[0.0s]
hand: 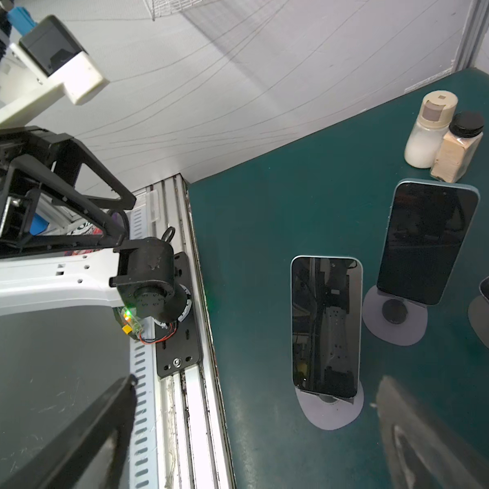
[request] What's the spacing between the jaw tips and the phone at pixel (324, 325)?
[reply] ~21.1 centimeters
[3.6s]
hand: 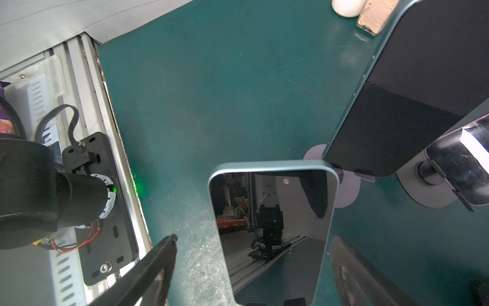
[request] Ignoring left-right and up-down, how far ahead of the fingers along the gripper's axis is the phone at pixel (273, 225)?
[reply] ~1.3 centimeters
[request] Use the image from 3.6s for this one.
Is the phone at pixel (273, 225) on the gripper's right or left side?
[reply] Right
